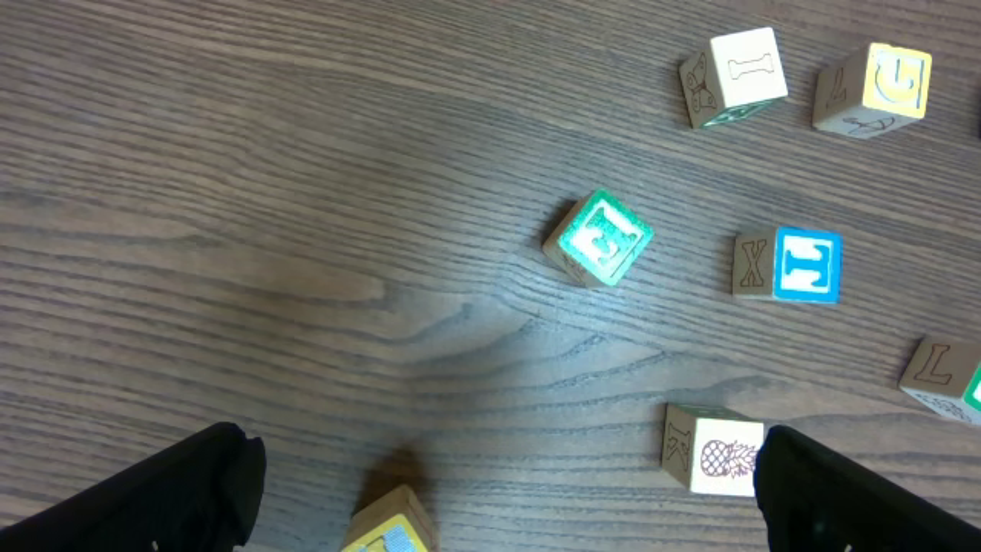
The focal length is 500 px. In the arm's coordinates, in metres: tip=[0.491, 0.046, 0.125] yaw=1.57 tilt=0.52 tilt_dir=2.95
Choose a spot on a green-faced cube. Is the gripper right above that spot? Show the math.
Green-faced cube: pixel (593, 246)
Where the gripper would land: (458, 368)
Offset right in the picture ≈ 0.052 m
Offset up in the picture ≈ 0.053 m
Picture right, in the arm's axes = (cos(yaw), sin(yaw)) = (cos(1.57), sin(1.57)) = (0.001, 1.000)
Picture up, in the arm's axes = (-sin(yaw), cos(yaw)) = (-1.000, 0.001)
Move = offset right × picture right + offset up × picture up = 0.052 × (0.001, 1.000) + 0.053 × (-1.000, 0.001) = (-0.053, 0.052) m
Target = tip + move = (0.491, 0.046) + (-0.053, 0.052) = (0.438, 0.098) m
Distance to move = √((-0.053)² + 0.052²) = 0.074 m
Lined up (within 0.02 m)? 0.074 ≥ 0.02, so no
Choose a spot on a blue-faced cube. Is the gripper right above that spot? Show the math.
Blue-faced cube: pixel (785, 258)
Where the gripper would land: (458, 368)
Offset right in the picture ≈ 0.135 m
Offset up in the picture ≈ 0.050 m
Picture right, in the arm's axes = (cos(yaw), sin(yaw)) = (cos(1.57), sin(1.57)) = (0.001, 1.000)
Picture up, in the arm's axes = (-sin(yaw), cos(yaw)) = (-1.000, 0.001)
Move = offset right × picture right + offset up × picture up = 0.135 × (0.001, 1.000) + 0.050 × (-1.000, 0.001) = (-0.050, 0.135) m
Target = tip + move = (0.491, 0.046) + (-0.050, 0.135) = (0.441, 0.181) m
Distance to move = √((-0.050)² + 0.135²) = 0.144 m
Lined up (within 0.02 m)? 0.144 ≥ 0.02, so no
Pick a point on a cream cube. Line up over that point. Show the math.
Cream cube: pixel (874, 86)
Where the gripper would land: (458, 368)
Offset right in the picture ≈ 0.178 m
Offset up in the picture ≈ 0.126 m
Picture right, in the arm's axes = (cos(yaw), sin(yaw)) = (cos(1.57), sin(1.57)) = (0.001, 1.000)
Picture up, in the arm's axes = (-sin(yaw), cos(yaw)) = (-1.000, 0.001)
Move = offset right × picture right + offset up × picture up = 0.178 × (0.001, 1.000) + 0.126 × (-1.000, 0.001) = (-0.126, 0.178) m
Target = tip + move = (0.491, 0.046) + (-0.126, 0.178) = (0.365, 0.224) m
Distance to move = √((-0.126)² + 0.178²) = 0.218 m
Already lined up (within 0.02 m)? 0.218 ≥ 0.02, so no
